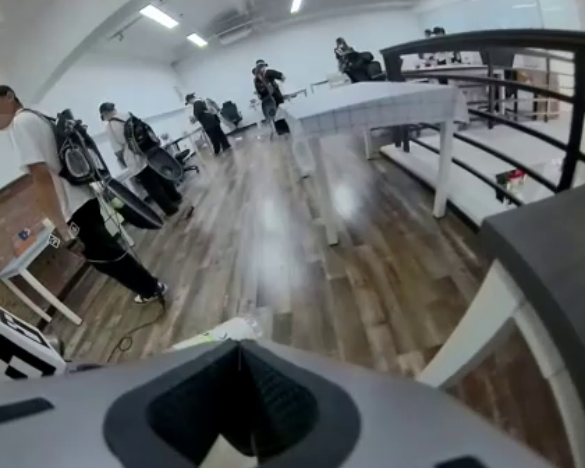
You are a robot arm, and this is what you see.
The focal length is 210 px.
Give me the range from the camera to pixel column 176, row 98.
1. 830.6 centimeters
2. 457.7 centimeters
2
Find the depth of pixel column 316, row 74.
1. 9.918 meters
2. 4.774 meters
2
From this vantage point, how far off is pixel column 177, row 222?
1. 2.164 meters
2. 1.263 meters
1
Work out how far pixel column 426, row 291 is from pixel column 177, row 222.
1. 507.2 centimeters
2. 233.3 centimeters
2
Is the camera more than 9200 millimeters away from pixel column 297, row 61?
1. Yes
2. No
2
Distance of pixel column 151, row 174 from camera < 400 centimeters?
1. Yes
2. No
1
